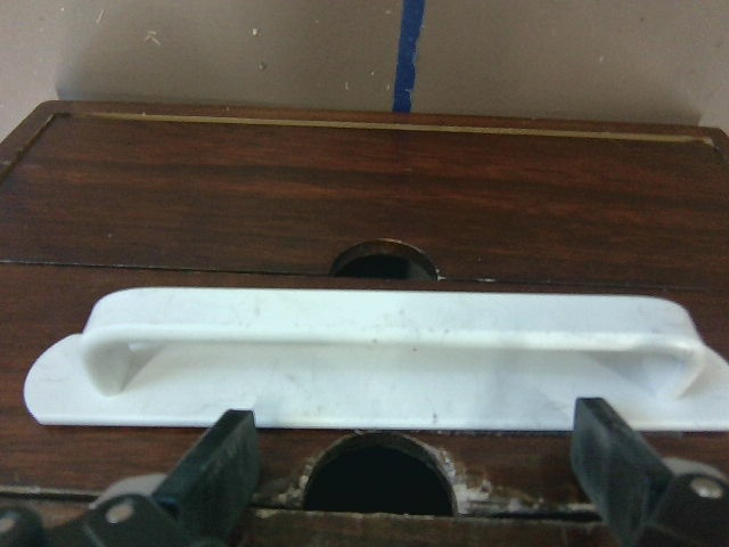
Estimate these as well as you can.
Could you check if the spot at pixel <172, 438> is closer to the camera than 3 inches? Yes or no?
no
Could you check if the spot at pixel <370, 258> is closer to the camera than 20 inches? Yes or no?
yes
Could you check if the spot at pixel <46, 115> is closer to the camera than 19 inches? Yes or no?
yes
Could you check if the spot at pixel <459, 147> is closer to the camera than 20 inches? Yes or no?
yes
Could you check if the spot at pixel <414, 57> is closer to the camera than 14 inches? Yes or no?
yes
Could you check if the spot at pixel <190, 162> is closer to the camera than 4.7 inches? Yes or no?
no
